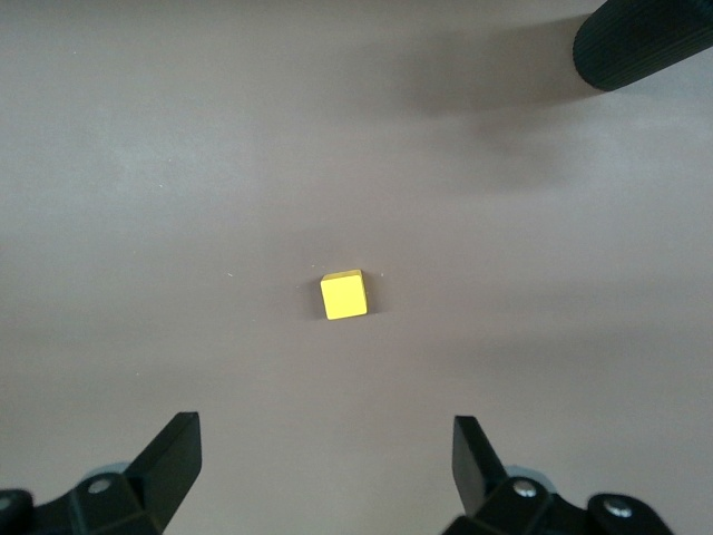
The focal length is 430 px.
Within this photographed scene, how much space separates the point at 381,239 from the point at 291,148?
0.16 m

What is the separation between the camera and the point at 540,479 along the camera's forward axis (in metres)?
0.61

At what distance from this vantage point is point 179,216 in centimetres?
56.1

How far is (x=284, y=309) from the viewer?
57.8cm

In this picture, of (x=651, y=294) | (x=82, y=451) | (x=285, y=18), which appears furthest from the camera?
(x=82, y=451)

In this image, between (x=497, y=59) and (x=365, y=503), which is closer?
(x=497, y=59)

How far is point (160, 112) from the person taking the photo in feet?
1.77

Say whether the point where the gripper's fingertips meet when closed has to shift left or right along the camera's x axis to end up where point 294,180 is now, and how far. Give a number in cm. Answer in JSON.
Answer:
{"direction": "left", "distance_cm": 7.2}

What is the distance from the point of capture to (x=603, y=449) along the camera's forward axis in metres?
0.60

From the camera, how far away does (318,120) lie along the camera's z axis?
1.773ft

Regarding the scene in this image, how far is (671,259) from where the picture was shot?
1.848 ft

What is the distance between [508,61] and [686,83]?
0.738 ft

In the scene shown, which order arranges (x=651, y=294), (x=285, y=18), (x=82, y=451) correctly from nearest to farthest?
1. (x=285, y=18)
2. (x=651, y=294)
3. (x=82, y=451)

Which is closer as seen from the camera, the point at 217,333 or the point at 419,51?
the point at 419,51

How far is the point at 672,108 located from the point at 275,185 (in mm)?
510

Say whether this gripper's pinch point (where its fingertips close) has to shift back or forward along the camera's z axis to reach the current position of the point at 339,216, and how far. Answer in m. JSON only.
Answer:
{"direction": "forward", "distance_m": 0.395}

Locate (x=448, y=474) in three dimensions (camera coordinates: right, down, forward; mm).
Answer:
(128, 294, 614)

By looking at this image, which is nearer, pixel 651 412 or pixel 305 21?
pixel 305 21

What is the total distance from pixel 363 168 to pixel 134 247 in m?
0.32

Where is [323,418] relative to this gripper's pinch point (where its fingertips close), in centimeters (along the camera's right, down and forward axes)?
(-3.9, 14.9, 43.9)

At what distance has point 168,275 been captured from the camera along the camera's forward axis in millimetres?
573

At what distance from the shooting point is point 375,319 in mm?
579

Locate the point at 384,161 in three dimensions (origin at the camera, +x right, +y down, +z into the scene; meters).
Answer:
(0.033, -0.137, 0.547)

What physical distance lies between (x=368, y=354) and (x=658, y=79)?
0.51 metres

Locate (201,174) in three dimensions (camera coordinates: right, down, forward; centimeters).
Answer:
(-20.3, -12.2, 55.2)

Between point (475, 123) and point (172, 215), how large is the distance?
0.41m

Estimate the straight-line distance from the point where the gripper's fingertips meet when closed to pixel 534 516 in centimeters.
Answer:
8.5
